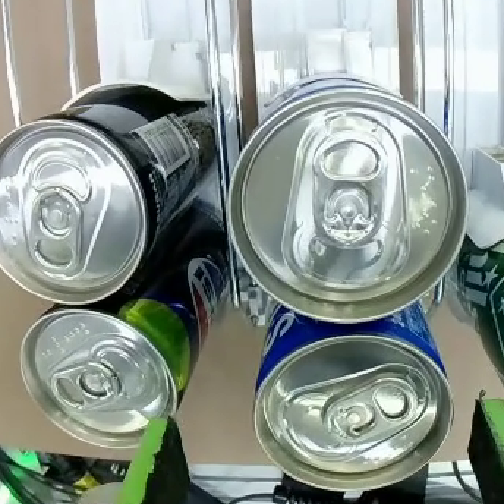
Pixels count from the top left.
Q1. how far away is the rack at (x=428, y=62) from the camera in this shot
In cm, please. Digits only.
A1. 22.0

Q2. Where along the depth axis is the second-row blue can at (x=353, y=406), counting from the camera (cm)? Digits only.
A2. 13.0

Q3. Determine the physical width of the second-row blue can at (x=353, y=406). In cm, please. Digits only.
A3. 4.9

